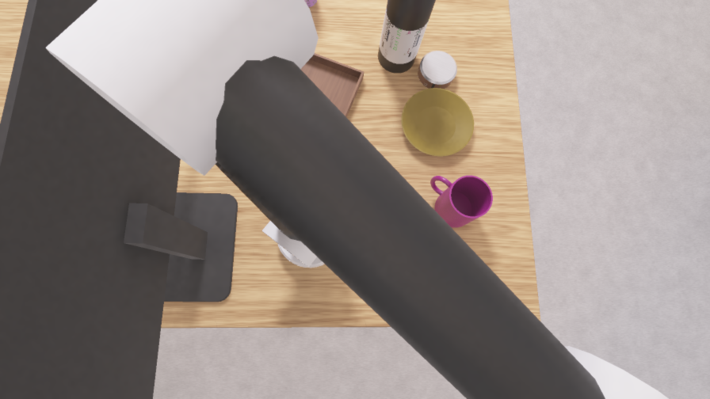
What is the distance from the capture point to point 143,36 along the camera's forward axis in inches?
7.48

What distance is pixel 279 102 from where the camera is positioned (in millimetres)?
218

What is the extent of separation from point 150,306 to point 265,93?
1.768 feet

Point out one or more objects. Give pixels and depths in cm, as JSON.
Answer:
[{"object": "mug", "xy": [463, 198], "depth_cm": 86.6}, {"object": "can", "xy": [437, 70], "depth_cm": 89.8}, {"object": "plate", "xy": [437, 122], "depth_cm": 90.3}, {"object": "monitor", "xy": [92, 232], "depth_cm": 47.2}]

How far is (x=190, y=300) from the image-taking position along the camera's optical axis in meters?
0.784

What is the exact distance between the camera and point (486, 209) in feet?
2.497

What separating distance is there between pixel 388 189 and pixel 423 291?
6.4cm

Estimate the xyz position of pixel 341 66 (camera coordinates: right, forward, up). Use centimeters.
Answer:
(-3.1, 90.0, 29.9)

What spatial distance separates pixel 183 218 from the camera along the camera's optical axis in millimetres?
819

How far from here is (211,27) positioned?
20.0cm

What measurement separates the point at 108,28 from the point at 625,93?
2054 millimetres

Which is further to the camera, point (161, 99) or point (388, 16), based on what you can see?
point (388, 16)

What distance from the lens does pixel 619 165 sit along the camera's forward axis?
166.4 cm

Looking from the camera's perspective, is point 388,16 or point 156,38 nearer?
point 156,38

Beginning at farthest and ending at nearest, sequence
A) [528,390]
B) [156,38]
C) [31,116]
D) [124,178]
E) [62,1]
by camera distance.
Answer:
1. [124,178]
2. [62,1]
3. [31,116]
4. [528,390]
5. [156,38]

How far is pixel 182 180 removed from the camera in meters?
0.847

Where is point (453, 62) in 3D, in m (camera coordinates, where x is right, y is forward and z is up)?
(0.222, 0.905, 0.308)
